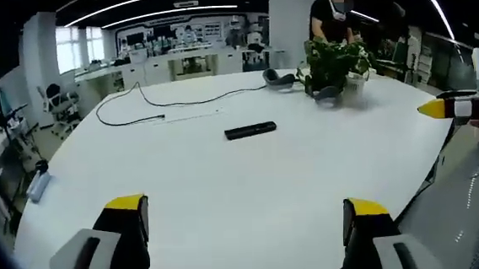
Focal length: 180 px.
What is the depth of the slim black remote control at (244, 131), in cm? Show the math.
Physical span ≈ 15.1 cm
Edges: (225, 136), (276, 125)
Apparent span = √((276 − 225)² + (136 − 125)²) = 52 px
Depth = focal length × physical span ÷ apparent span = 180 × 15.1 ÷ 52 = 52.3 cm
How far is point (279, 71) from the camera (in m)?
1.250
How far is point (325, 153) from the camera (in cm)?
40.6
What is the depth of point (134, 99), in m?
0.795
